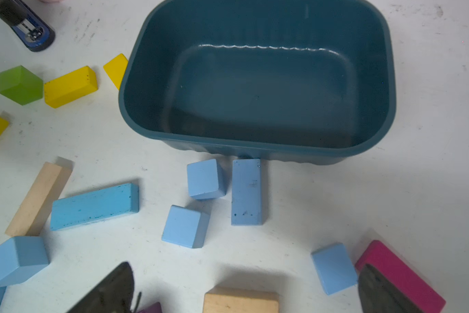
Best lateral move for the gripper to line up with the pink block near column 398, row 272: right.
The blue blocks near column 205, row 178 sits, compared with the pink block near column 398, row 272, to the left in the photo.
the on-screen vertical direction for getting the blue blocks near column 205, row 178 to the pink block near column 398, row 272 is down
